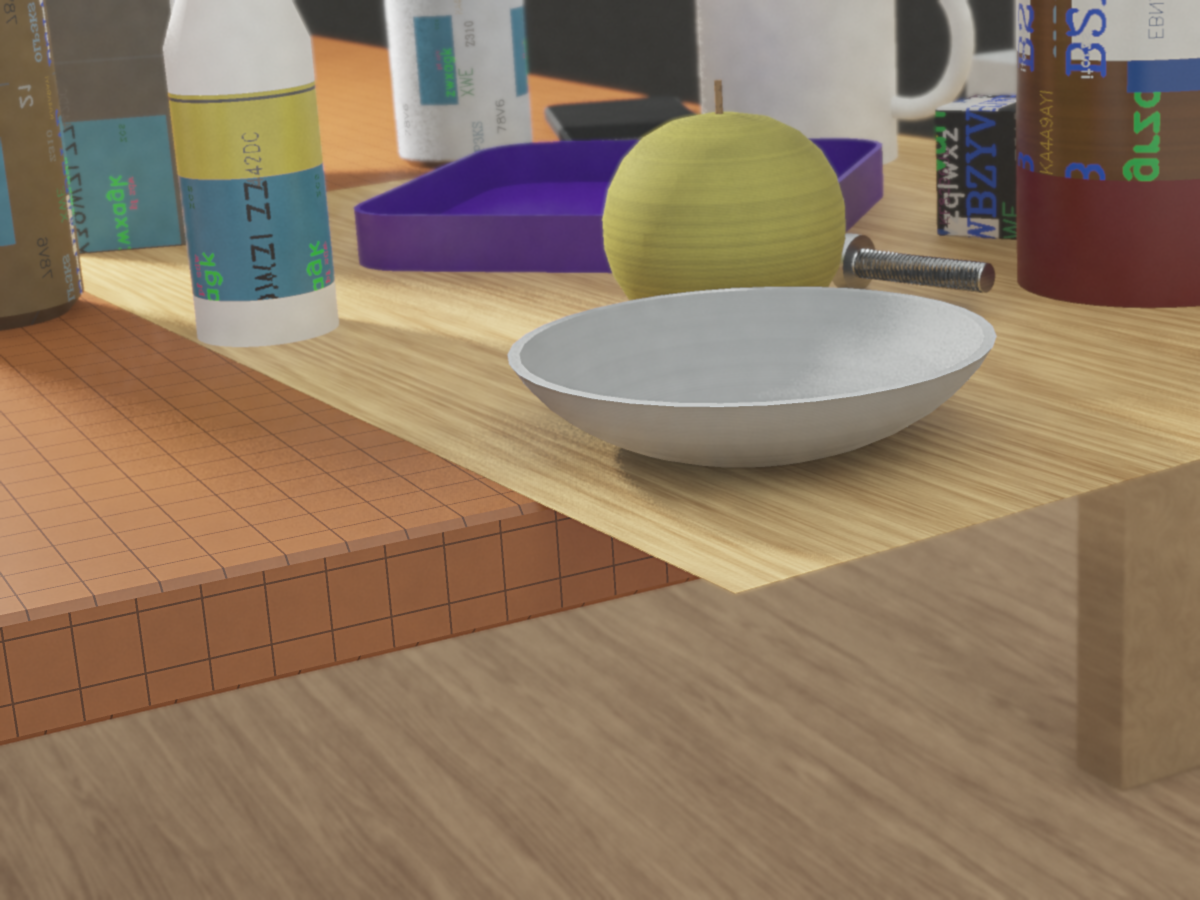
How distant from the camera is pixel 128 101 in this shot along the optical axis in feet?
2.730

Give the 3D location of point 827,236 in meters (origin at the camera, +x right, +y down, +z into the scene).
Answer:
(0.068, -0.063, 0.617)

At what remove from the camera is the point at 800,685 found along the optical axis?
8.466 feet

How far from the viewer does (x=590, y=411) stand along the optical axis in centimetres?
49.5

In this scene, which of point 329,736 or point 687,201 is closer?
point 687,201

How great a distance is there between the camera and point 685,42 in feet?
14.674

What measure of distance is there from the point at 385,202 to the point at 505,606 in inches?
13.71

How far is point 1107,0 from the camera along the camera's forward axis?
24.65 inches

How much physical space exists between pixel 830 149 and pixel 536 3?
3541mm

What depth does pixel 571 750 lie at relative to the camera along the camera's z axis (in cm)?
244.0

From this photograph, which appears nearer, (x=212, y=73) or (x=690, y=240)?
(x=690, y=240)

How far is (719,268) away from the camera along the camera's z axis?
0.605 m

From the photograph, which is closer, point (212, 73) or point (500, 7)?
point (212, 73)

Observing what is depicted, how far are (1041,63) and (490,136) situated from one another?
0.400m

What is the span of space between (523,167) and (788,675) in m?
1.756

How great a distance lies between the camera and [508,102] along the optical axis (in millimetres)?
1002

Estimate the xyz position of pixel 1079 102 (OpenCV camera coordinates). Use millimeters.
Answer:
(148, -107, 640)
